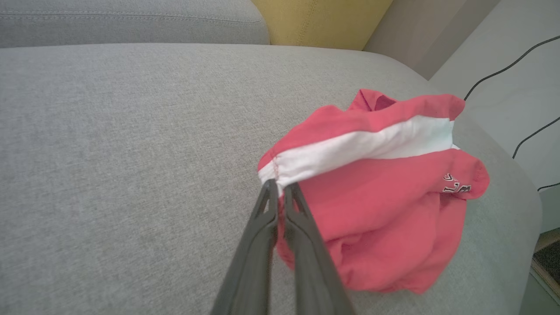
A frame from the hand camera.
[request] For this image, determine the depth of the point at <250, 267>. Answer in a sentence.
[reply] Seen from the camera, the point at <250, 267> lies at a depth of 0.062 metres.
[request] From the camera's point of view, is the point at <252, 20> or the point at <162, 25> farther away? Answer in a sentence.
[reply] Of the point at <162, 25> and the point at <252, 20>, the camera is farther from the point at <252, 20>.
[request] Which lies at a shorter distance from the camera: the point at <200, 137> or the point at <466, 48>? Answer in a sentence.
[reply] Between the point at <200, 137> and the point at <466, 48>, the one more in the foreground is the point at <200, 137>.
